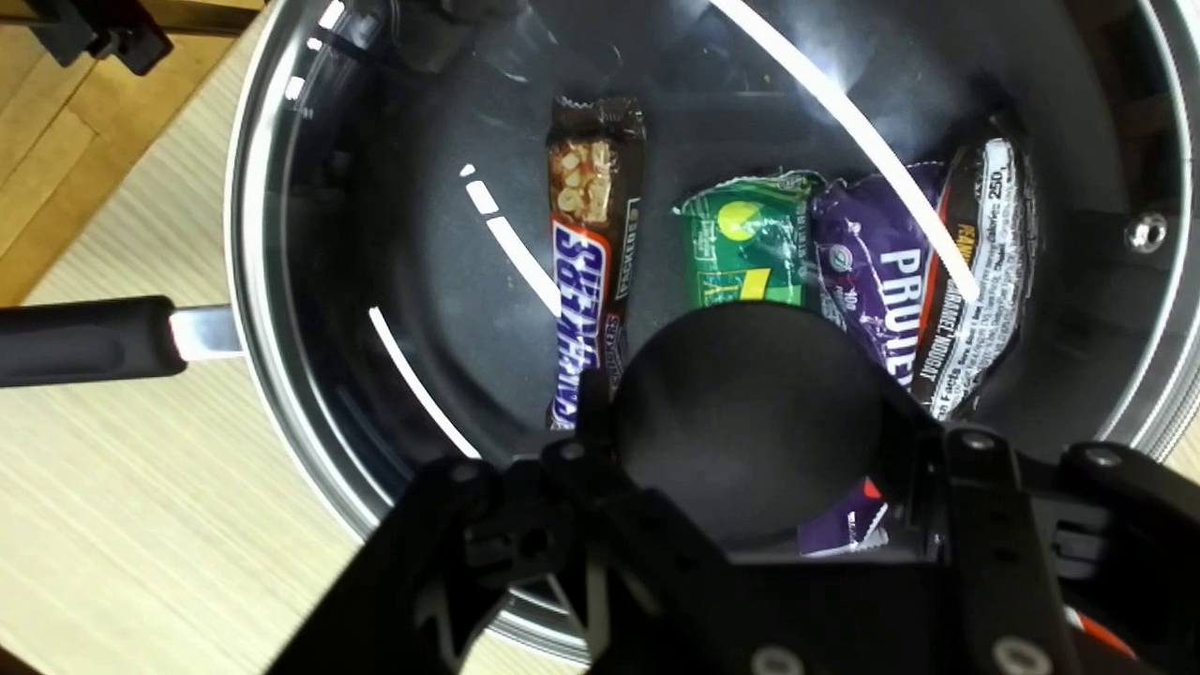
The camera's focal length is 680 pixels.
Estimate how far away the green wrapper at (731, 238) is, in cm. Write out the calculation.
Actual size ~ 4.2 cm
Edges: (684, 237), (809, 240)
Size in pixels = sqrt((809 - 684)**2 + (240 - 237)**2) = 125 px
Distance from the camera = focal length * actual size / size in pixels = 680 * 4.2 / 125 = 22.8 cm
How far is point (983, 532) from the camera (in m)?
0.089
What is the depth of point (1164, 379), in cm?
20.2
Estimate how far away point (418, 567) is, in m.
0.093
